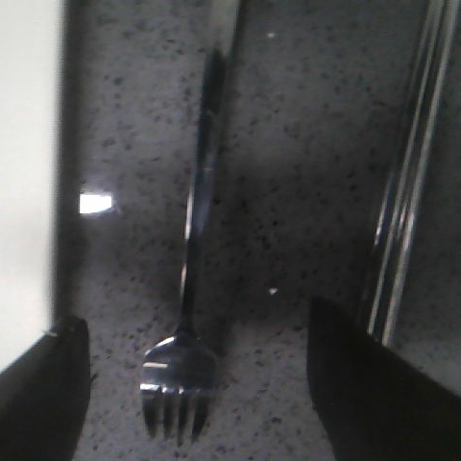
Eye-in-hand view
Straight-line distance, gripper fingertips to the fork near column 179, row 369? 0.046 m from the fingertips.
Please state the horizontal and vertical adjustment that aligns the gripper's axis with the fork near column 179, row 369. You'd move 0.008 m left and 0.032 m down.
